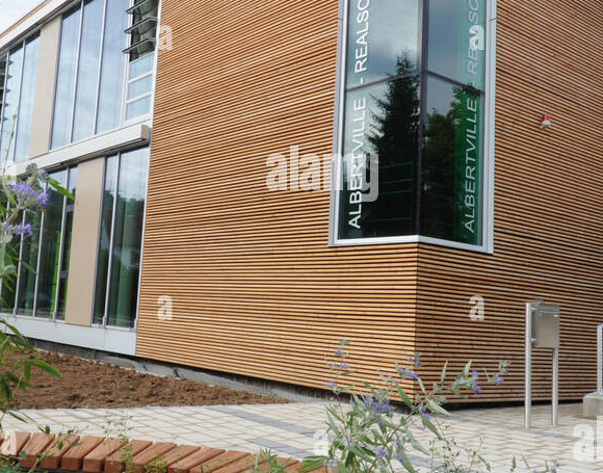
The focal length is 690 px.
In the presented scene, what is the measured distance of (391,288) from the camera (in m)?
8.17

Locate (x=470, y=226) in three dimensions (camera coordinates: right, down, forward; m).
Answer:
(2.16, -0.13, 8.77)

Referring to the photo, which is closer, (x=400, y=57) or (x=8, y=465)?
(x=8, y=465)

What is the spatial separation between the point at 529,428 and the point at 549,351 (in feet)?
8.17

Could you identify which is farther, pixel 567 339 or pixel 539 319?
pixel 567 339

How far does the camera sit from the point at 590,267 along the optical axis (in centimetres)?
1054

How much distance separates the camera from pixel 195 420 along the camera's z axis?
6.97m

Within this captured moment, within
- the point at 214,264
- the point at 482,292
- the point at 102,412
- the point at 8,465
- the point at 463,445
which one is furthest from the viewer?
the point at 214,264

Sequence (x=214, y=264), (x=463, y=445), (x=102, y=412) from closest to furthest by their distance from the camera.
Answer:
1. (x=463, y=445)
2. (x=102, y=412)
3. (x=214, y=264)

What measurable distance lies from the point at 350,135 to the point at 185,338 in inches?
177

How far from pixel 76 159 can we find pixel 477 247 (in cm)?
1013

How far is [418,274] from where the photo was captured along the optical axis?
26.1ft

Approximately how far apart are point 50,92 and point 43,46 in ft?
5.60

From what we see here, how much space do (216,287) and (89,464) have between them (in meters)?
7.38

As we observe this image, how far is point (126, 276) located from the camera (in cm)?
1330

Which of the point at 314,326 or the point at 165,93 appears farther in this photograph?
the point at 165,93

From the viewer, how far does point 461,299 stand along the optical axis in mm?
8439

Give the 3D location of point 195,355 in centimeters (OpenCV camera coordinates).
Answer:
(-164, 185, 1096)

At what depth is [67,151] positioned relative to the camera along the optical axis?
1584 centimetres

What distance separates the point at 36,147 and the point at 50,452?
16.3m

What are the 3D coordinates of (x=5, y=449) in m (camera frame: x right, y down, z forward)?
(-1.36, 0.98, 3.26)

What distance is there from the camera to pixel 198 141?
11542 millimetres

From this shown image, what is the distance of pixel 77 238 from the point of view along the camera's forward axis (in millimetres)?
15183
